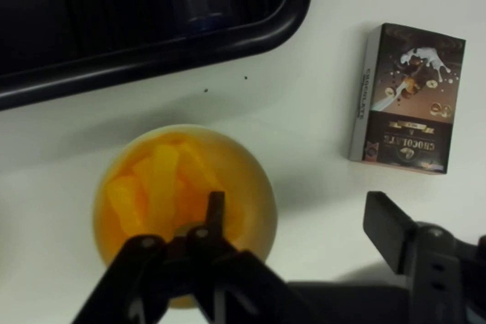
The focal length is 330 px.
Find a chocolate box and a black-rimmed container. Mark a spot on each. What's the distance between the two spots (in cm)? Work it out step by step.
Chocolate box: at (412, 100), depth ≈ 18.5 cm
Black-rimmed container: at (193, 59), depth ≈ 15.7 cm
Offset in the image plane ≈ 11.8 cm
Depth offset = 18.5 - 15.7 = 2.8 cm
Straight-line distance = sqrt(offset in the image plane^2 + depth offset^2) = sqrt(11.8^2 + 2.8^2) = 12.1 cm
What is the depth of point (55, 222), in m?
0.183
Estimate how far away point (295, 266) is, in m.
0.200
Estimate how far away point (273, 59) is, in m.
0.193
